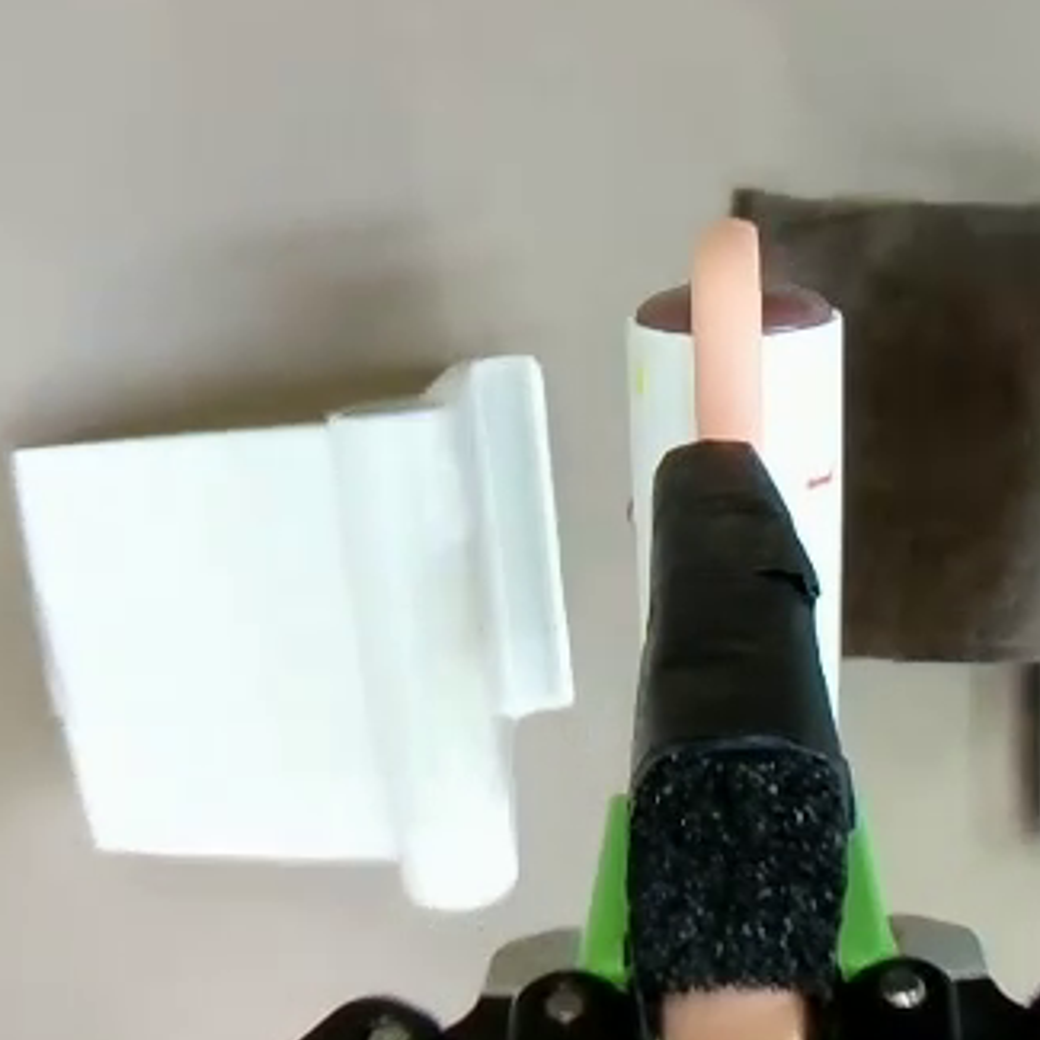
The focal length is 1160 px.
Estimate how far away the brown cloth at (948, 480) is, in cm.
41.4
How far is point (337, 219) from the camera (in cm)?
29.6
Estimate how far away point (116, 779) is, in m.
0.26
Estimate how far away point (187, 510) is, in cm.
24.1
